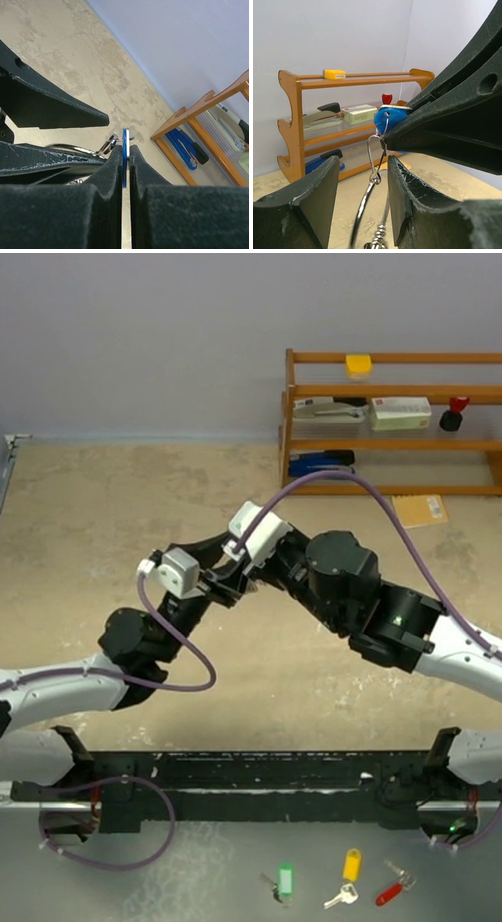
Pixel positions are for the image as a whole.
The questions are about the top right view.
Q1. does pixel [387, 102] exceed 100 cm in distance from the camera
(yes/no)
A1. No

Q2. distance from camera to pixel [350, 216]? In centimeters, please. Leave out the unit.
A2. 47

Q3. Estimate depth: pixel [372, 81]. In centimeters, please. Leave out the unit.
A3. 53

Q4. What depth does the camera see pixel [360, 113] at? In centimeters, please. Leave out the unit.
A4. 61

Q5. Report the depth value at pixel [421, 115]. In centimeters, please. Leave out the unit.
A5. 11

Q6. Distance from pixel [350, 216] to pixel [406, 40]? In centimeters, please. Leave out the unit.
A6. 70

